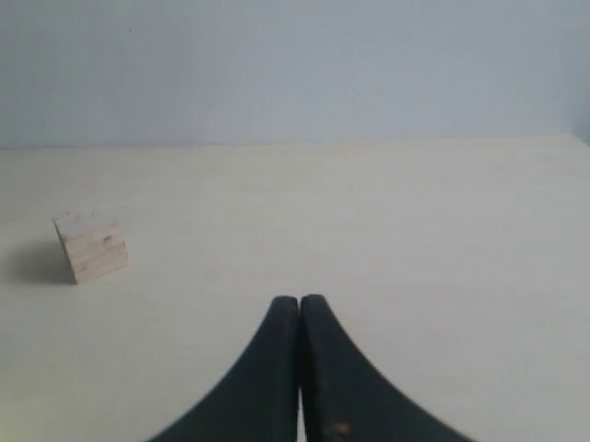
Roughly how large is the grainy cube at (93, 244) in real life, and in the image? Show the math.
True size ≈ 6.0 cm
Edge pixels: (82, 214), (105, 274)
Size in pixels = sqrt((105 - 82)^2 + (274 - 214)^2) = 64 px
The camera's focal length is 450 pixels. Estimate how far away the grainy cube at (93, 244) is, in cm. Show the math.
Depth = focal length * true size / size in pixels = 450 * 6.0 / 64 = 42.2 cm
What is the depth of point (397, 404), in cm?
7.1
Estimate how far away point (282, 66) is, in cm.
63.8
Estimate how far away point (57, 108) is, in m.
0.670
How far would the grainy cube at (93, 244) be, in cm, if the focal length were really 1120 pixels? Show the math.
Depth = focal length * true size / size in pixels = 1120 * 6.0 / 64 = 105.0 cm
